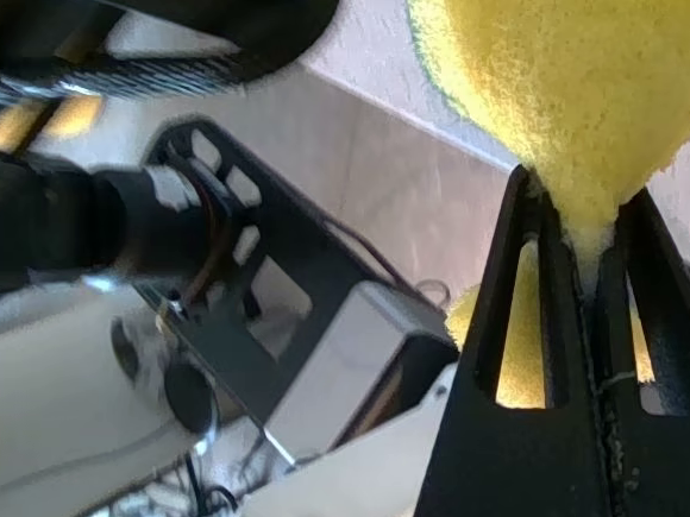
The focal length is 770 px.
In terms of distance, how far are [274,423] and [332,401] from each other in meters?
0.058

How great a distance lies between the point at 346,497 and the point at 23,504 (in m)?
1.563

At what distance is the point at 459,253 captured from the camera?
1.600m

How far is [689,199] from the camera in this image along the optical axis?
0.343 metres

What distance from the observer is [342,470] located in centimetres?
35.2

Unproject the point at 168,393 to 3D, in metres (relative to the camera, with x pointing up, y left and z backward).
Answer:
(-0.327, 0.416, -2.025)

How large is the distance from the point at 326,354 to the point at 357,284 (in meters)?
0.056

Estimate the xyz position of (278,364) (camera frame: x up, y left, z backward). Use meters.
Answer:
(-0.076, 0.045, -0.589)

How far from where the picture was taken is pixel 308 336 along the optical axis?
57.0cm

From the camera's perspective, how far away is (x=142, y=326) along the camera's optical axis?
2.008 metres

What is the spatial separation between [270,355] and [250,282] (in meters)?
0.059

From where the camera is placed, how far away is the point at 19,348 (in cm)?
214.6

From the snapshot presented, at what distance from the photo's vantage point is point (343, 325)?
0.548m

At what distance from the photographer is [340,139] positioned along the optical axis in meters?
1.767

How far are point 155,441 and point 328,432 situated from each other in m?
1.528

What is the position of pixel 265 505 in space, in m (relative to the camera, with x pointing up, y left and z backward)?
(-0.095, 0.028, -0.313)

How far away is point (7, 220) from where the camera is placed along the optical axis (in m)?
0.483
